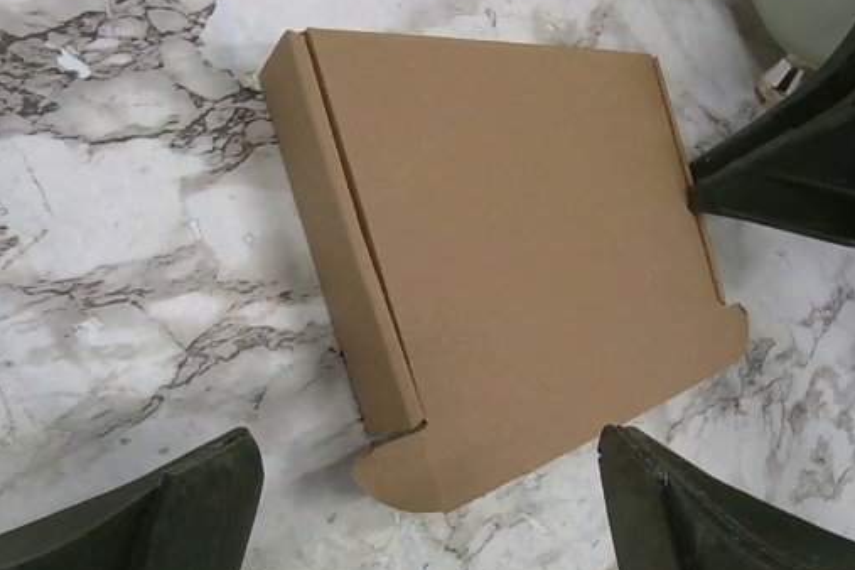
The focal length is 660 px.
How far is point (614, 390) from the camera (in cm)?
26.8
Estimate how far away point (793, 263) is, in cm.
45.3
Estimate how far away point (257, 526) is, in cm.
20.5
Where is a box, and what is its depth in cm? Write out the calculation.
Pixel: (510, 248)
Edge pixels: (465, 41), (564, 452)
Size in pixels = sqrt((564 - 465)^2 + (452 - 41)^2) = 423 px
Physical size: about 15.8 cm
Distance from the camera = focal length * physical size / size in pixels = 660 * 15.8 / 423 = 24.7 cm
